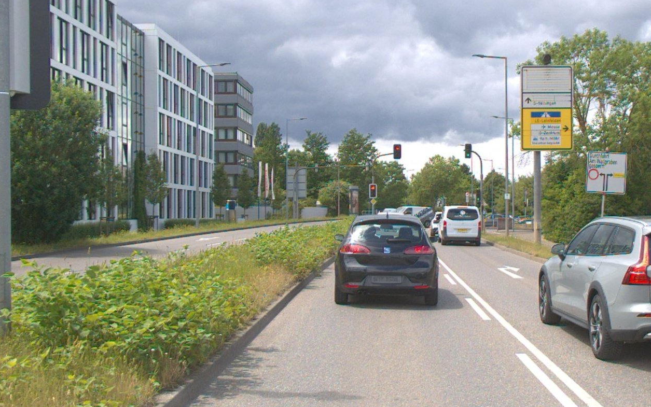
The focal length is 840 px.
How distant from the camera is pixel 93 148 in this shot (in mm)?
33075

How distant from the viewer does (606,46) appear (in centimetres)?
5254

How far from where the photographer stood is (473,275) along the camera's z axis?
66.8 feet

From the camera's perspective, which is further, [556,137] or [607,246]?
[556,137]

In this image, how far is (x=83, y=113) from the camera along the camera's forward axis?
30.5 m

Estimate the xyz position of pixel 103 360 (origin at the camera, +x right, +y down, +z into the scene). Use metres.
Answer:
(-1.64, 1.11, 6.40)

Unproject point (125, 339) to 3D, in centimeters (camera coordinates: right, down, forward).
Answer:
(-165, 107, 710)

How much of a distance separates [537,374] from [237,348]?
3.10m

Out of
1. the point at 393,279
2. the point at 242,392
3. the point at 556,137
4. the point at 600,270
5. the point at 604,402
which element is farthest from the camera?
the point at 556,137

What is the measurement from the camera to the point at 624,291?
8.18 m

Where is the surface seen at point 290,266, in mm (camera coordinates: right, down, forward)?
(-687, 1177, 16652)

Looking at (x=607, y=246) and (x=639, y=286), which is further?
(x=607, y=246)

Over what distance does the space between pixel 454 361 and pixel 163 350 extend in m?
3.23

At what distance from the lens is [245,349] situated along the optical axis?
9.23m

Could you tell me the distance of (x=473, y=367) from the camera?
823 cm

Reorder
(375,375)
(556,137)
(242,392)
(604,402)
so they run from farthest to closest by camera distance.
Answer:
(556,137) → (375,375) → (242,392) → (604,402)

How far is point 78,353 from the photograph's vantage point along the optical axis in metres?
5.97

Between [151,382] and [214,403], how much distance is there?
2.22ft

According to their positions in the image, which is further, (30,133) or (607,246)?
(30,133)

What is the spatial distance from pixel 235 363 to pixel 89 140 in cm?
2487

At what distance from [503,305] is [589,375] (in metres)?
5.98

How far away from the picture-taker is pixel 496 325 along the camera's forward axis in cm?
1131

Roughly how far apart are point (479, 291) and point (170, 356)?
10407mm
